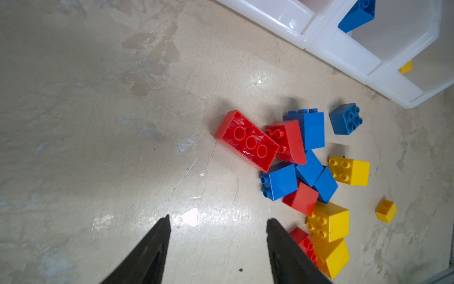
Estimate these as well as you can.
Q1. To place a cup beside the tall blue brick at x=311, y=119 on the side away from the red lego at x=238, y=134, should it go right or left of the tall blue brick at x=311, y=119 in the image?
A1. right

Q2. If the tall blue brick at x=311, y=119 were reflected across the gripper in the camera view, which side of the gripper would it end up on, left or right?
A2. left

